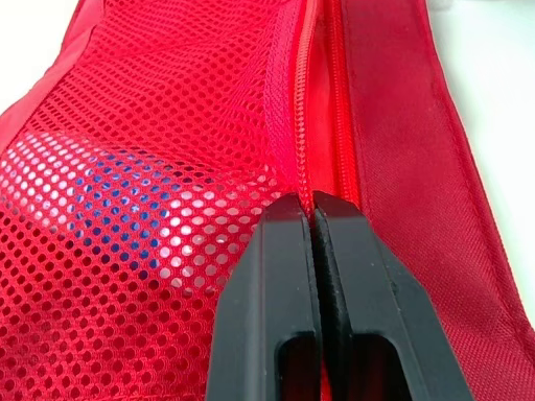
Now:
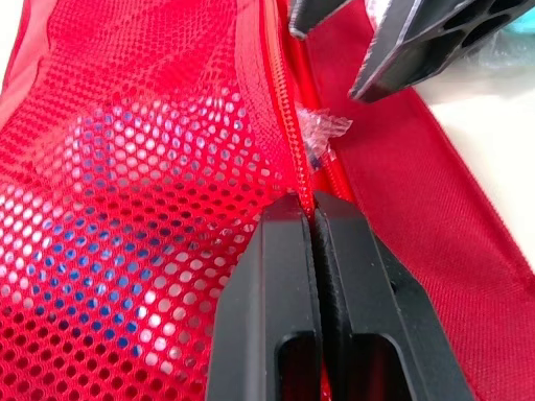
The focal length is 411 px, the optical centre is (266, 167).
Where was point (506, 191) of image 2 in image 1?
out of view
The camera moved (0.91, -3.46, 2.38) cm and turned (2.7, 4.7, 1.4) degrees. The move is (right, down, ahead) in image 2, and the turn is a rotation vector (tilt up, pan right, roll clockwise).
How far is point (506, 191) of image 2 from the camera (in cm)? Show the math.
Same point in image 1: out of view, so can't triangulate
Depth by eye ≈ 11.5 cm
